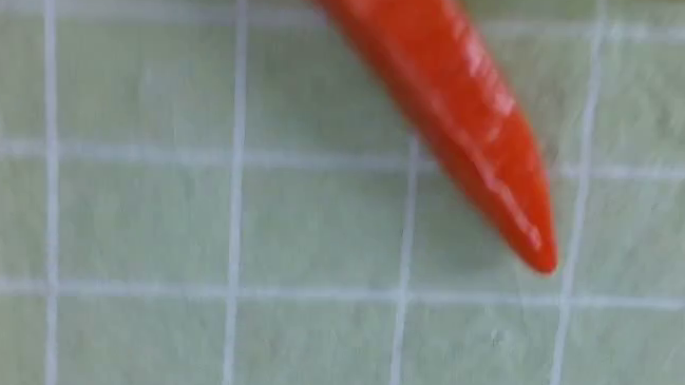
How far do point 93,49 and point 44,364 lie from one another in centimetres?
8.7

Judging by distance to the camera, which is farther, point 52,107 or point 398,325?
point 398,325

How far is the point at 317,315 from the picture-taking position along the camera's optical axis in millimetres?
266

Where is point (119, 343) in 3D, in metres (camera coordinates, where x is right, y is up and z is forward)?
(-0.061, -0.042, 0.260)

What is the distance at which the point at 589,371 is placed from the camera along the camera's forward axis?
0.279 metres

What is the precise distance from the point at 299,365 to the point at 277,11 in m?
0.098

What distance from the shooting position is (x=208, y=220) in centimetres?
25.7

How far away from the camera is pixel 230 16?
0.250 meters

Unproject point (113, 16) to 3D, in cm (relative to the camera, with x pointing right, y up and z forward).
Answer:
(-5.8, 4.5, 24.6)

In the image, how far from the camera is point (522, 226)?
25.2 cm

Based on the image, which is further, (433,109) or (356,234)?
(356,234)

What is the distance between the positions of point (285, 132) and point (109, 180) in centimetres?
4.8

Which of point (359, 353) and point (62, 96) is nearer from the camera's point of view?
point (62, 96)

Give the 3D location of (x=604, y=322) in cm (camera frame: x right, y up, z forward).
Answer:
(7.6, -3.8, 27.7)

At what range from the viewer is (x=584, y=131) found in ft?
0.872

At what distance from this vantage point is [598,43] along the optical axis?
0.262m

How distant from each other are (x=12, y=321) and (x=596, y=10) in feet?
0.584

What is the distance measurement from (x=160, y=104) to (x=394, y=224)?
0.071 meters

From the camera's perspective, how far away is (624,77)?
0.869ft

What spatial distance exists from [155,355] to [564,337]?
4.63 inches

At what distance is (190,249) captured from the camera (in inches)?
10.14
